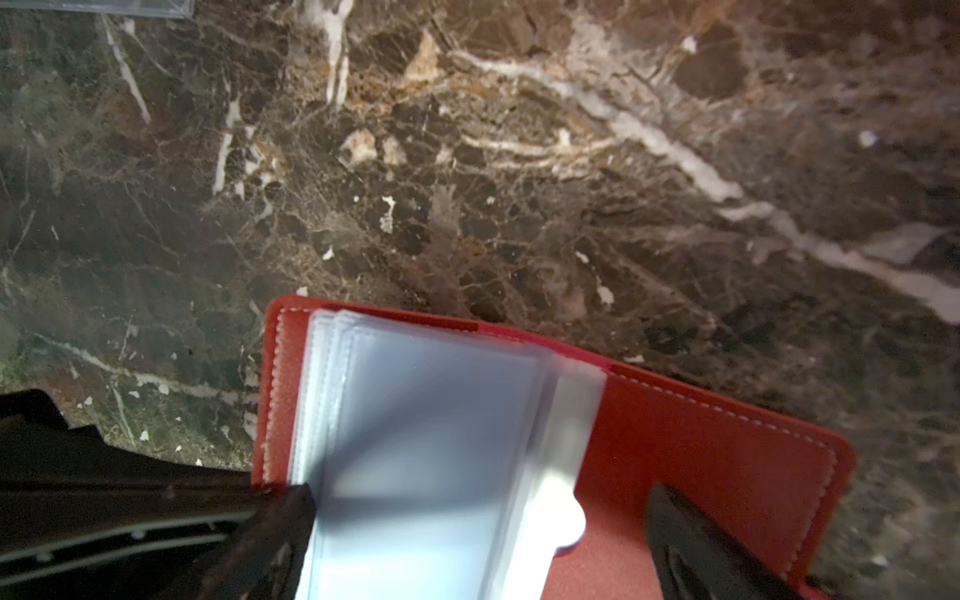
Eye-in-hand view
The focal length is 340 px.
Laterally, the red card holder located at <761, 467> lies away from the gripper tips by 0.072m to the right.
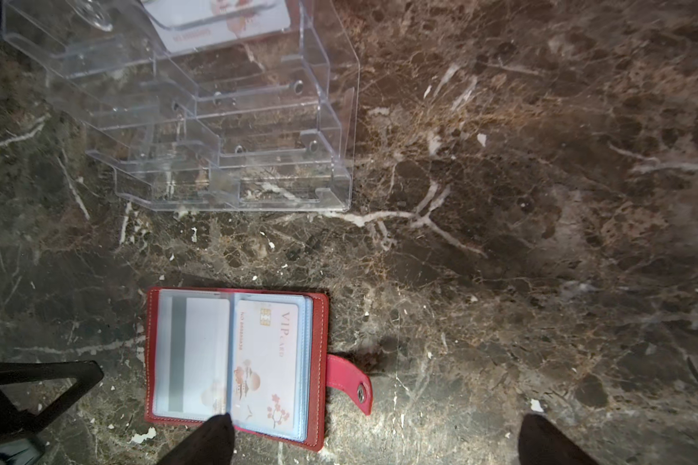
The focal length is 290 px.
Laterally, the card holder located at <193, 348> lies away from the gripper tips by 0.150m to the left.
